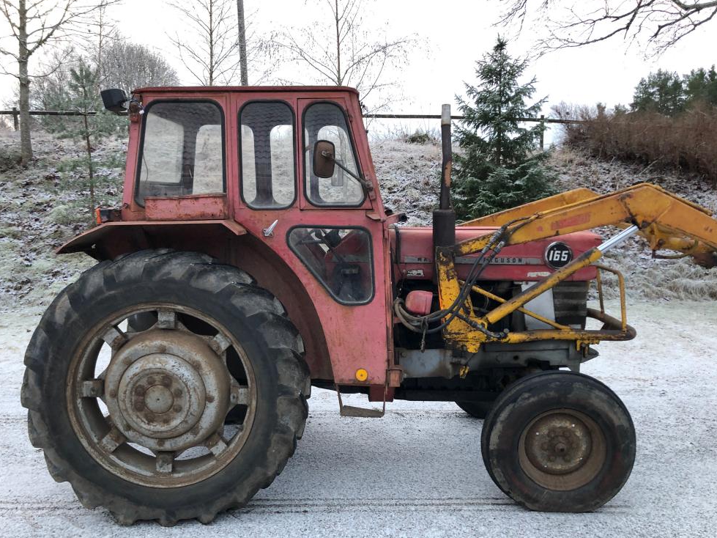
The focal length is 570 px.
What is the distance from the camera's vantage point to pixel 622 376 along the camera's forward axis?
5739 millimetres

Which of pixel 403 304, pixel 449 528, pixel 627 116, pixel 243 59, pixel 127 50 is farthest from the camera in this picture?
pixel 127 50

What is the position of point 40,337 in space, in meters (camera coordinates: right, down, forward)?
(-1.70, 0.37, 3.04)

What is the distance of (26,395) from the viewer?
3035 mm

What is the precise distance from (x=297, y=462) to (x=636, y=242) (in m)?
9.80

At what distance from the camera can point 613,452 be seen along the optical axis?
315 centimetres

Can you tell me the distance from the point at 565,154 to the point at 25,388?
14.1 meters

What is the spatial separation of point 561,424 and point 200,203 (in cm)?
241

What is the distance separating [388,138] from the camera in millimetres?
15515

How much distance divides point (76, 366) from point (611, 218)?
3.13 metres

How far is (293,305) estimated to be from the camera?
11.2 ft

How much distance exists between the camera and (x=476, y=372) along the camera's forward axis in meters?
3.93

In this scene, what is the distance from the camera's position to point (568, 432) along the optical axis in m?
3.22

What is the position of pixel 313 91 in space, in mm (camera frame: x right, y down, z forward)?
(-255, -1012, 3232)

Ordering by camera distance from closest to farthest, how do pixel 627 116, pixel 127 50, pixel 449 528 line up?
pixel 449 528, pixel 627 116, pixel 127 50

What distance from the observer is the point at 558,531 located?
296 cm

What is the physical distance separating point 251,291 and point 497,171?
7748 millimetres

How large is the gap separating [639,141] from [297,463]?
13403 millimetres

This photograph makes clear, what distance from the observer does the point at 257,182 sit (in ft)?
10.7

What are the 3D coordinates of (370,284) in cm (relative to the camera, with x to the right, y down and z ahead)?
(7, 9, 328)

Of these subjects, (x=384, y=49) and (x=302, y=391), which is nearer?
(x=302, y=391)

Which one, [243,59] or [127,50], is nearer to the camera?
[243,59]

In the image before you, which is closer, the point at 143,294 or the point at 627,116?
the point at 143,294
